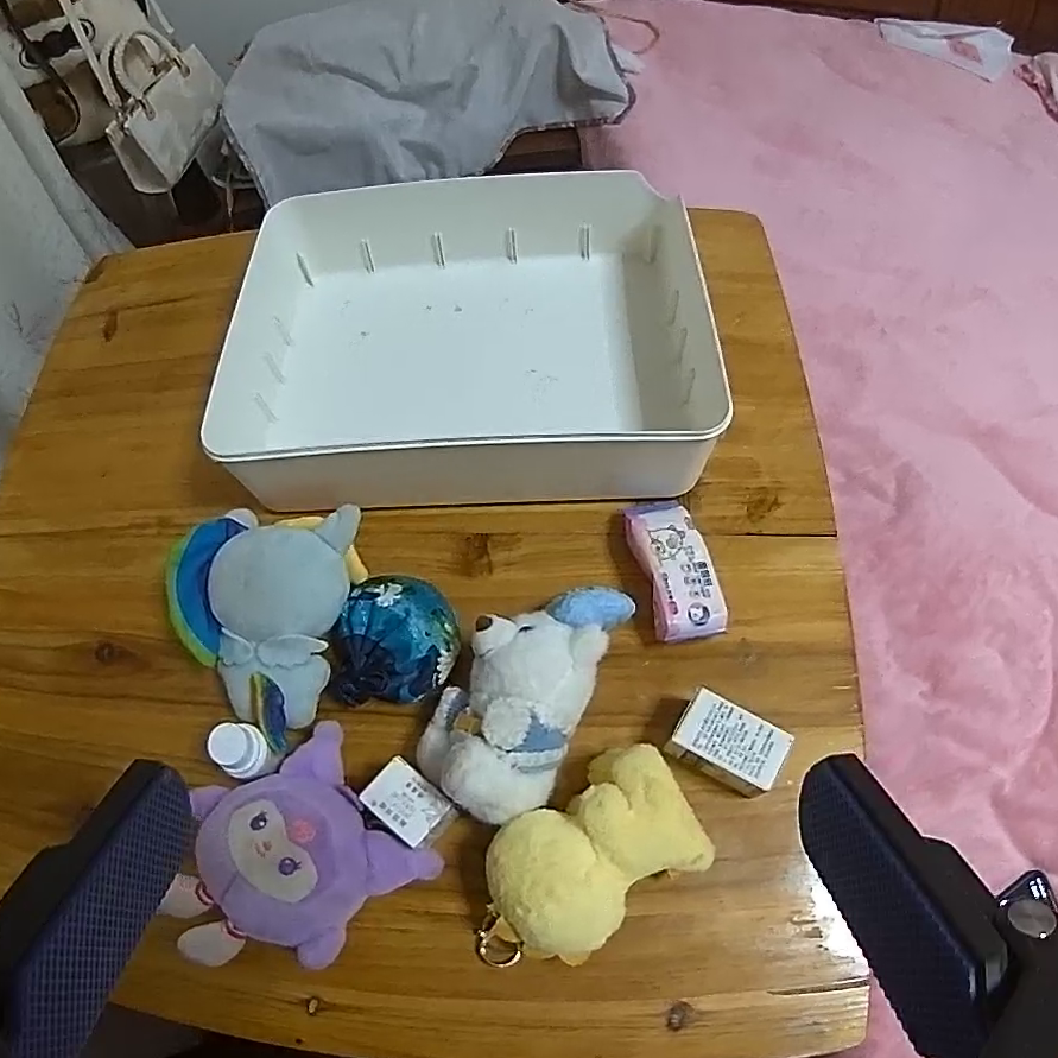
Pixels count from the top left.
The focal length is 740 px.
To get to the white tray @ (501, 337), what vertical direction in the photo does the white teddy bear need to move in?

up

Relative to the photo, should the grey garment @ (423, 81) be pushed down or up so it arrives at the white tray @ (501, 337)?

down

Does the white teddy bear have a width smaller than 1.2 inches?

nope

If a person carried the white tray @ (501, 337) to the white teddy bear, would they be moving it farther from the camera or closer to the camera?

closer

